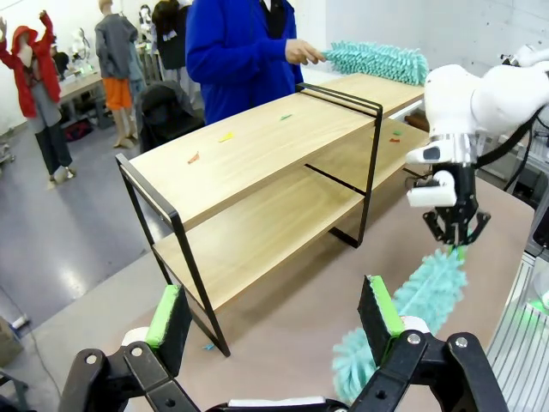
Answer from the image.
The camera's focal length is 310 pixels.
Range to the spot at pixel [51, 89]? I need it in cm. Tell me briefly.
It's 211 cm away.
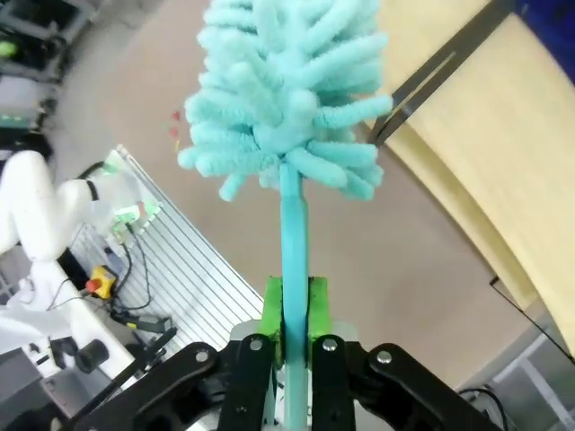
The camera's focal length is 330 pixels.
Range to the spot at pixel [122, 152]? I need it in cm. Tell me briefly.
It's 88 cm away.
